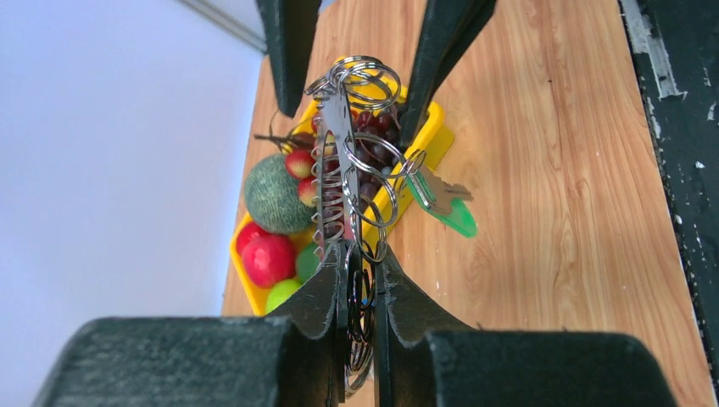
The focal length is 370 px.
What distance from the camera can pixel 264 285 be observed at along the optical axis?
508mm

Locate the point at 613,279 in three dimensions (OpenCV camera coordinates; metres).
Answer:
(0.200, 0.059, 0.294)

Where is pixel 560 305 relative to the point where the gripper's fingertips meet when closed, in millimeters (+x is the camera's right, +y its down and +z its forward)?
(170, 68, 165)

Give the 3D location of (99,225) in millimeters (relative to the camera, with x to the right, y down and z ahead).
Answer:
(-455, 31, 619)

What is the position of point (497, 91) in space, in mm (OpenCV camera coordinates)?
(150, -132, 418)

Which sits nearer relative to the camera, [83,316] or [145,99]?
[83,316]

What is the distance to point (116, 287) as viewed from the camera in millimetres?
619

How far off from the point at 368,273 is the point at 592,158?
304 millimetres

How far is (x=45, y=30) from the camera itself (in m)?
0.62

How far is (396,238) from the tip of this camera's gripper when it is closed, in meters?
0.32

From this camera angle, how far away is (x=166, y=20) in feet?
2.54

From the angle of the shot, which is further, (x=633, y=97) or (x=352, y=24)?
(x=352, y=24)

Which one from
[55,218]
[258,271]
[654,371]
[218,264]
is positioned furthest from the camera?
[218,264]

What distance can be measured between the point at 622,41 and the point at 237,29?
825mm

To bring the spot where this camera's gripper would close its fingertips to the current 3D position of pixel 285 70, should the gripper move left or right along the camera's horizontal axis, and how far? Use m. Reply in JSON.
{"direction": "left", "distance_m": 0.033}

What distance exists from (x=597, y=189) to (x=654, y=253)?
0.07m

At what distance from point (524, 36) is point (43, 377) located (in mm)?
799

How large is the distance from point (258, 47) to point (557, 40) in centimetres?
76.3

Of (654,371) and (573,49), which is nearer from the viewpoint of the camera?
(654,371)

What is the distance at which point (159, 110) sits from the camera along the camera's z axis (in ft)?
2.39

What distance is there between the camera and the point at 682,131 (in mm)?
288

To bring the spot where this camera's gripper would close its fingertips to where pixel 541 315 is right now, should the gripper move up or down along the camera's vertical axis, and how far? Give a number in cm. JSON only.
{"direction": "down", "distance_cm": 7.9}

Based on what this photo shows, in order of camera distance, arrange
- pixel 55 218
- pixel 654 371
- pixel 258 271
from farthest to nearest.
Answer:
pixel 55 218, pixel 258 271, pixel 654 371

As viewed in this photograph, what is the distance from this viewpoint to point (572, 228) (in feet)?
1.06

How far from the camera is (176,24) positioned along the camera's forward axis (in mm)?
791

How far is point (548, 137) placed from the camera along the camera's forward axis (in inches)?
14.27

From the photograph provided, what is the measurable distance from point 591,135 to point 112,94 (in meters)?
0.77
